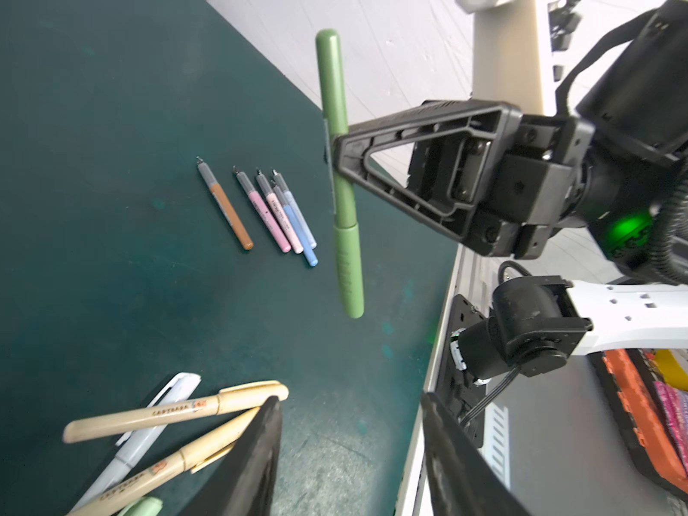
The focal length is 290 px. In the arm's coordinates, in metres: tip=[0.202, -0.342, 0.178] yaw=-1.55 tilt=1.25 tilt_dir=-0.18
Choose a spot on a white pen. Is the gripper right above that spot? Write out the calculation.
White pen: at (141, 444)
Going straight down, the gripper lands at: (219, 475)
Gap right in the picture ≈ -0.054 m
Gap up in the picture ≈ 0.012 m
Picture right, in the arm's axes = (cos(yaw), sin(yaw)) = (cos(-1.55), sin(-1.55)) = (0.021, -1.000)
Picture up, in the arm's axes = (-sin(yaw), cos(yaw)) = (1.000, 0.021)
Move = gap right · picture right + gap up · picture up = -0.054 · (0.021, -1.000) + 0.012 · (1.000, 0.021) = (0.011, 0.054) m
Goal = tip + move = (0.202, -0.342) + (0.011, 0.054) = (0.213, -0.288) m
Length of the move = √(0.011² + 0.054²) = 0.055 m
Lined up (within 0.02 m)? 0.055 ≥ 0.02, so no
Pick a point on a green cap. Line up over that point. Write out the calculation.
Green cap: at (349, 272)
Going straight down, the gripper lands at: (219, 475)
Gap right in the picture ≈ 0.012 m
Gap up in the picture ≈ 0.071 m
Picture right, in the arm's axes = (cos(yaw), sin(yaw)) = (cos(-1.55), sin(-1.55)) = (0.021, -1.000)
Picture up, in the arm's axes = (-sin(yaw), cos(yaw)) = (1.000, 0.021)
Move = gap right · picture right + gap up · picture up = 0.012 · (0.021, -1.000) + 0.071 · (1.000, 0.021) = (0.071, -0.011) m
Goal = tip + move = (0.202, -0.342) + (0.071, -0.011) = (0.273, -0.353) m
Length of the move = √(0.071² + (-0.011)²) = 0.072 m
Lined up already (within 0.02 m)? 0.072 ≥ 0.02, so no
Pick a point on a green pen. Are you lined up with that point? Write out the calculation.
Green pen: at (345, 214)
Going straight down, the gripper lands at: (219, 475)
Gap right in the picture ≈ -0.004 m
Gap up in the picture ≈ 0.082 m
Picture right, in the arm's axes = (cos(yaw), sin(yaw)) = (cos(-1.55), sin(-1.55)) = (0.021, -1.000)
Picture up, in the arm's axes = (-sin(yaw), cos(yaw)) = (1.000, 0.021)
Move = gap right · picture right + gap up · picture up = -0.004 · (0.021, -1.000) + 0.082 · (1.000, 0.021) = (0.082, 0.006) m
Goal = tip + move = (0.202, -0.342) + (0.082, 0.006) = (0.284, -0.336) m
Length of the move = √(0.082² + 0.006²) = 0.082 m
Lined up (within 0.02 m)? 0.082 ≥ 0.02, so no
